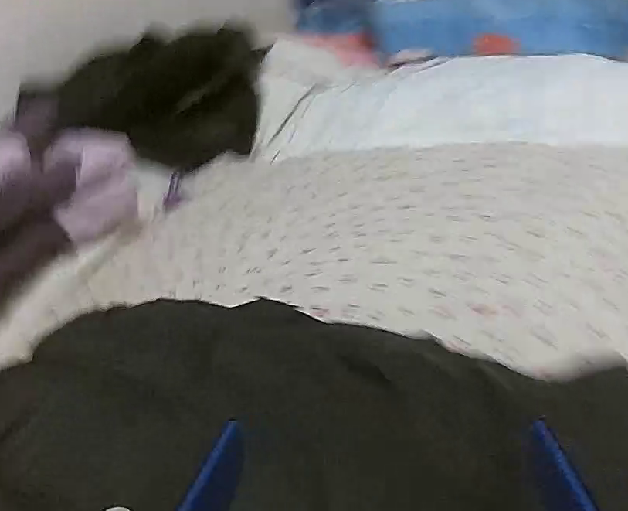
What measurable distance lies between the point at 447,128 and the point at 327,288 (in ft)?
1.57

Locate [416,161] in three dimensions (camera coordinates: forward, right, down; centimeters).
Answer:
(79.6, 17.4, -16.5)

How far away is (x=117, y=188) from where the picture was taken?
758mm

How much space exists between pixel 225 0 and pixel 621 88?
3.868 ft

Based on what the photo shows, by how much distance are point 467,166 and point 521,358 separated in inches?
16.63

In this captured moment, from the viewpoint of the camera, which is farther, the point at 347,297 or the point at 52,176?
the point at 52,176

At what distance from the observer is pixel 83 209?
0.70 metres

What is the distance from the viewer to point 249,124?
1.01 metres

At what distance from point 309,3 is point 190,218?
774mm

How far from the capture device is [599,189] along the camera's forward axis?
588mm

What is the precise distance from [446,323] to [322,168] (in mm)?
473

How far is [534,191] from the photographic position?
0.62 meters

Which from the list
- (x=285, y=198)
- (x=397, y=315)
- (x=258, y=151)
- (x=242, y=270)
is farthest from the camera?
(x=258, y=151)

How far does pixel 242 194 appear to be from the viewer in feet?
2.78

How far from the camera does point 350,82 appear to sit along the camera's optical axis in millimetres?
1121

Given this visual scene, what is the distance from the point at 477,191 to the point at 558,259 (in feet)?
0.65

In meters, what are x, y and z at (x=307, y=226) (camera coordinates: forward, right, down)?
(0.691, -0.009, -0.042)

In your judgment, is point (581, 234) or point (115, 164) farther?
point (115, 164)

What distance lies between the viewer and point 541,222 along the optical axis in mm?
559

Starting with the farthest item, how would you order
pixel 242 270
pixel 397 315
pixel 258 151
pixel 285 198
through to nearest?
1. pixel 258 151
2. pixel 285 198
3. pixel 242 270
4. pixel 397 315

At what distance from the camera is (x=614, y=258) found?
46.5cm

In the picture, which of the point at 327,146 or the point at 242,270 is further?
the point at 327,146

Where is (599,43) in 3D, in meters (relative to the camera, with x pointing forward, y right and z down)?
(0.926, 0.673, -0.544)
